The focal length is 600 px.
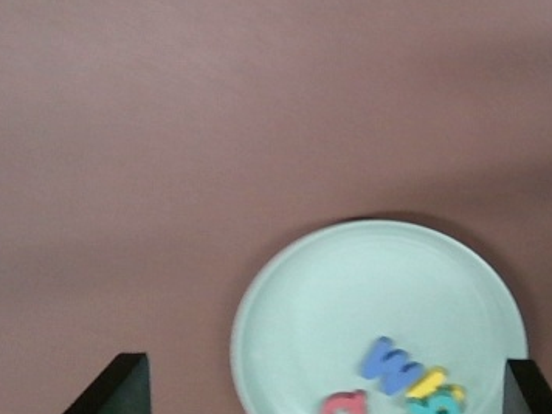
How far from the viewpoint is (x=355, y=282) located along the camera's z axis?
425mm

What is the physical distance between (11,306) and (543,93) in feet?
1.33

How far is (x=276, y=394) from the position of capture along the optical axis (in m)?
0.45

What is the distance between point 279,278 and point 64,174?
16.6cm

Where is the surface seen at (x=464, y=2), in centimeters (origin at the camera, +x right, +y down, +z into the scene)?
(12.1, -13.2, 36.8)

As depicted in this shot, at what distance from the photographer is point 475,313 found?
1.362 ft

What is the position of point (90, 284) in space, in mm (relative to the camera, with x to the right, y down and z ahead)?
(-130, 54, 459)

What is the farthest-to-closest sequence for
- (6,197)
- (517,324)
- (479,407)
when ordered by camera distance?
(6,197), (479,407), (517,324)

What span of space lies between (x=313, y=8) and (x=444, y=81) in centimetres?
9.8

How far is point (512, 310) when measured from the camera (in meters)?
0.39

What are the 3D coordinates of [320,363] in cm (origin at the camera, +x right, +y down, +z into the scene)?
(3.3, 11.3, 44.6)

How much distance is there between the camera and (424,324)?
42.4cm

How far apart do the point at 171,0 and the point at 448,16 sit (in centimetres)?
18.2

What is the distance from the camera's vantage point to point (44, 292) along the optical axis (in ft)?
1.53

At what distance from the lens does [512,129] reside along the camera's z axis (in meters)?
0.38

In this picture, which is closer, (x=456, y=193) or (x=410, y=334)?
(x=456, y=193)

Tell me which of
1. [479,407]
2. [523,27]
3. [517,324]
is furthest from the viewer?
[479,407]

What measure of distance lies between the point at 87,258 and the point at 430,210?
245mm

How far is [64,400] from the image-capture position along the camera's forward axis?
1.595ft

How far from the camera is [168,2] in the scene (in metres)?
0.40

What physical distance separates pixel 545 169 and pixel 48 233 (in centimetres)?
34.9

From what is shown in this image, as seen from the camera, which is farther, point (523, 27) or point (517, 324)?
point (517, 324)

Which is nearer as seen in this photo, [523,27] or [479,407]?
[523,27]
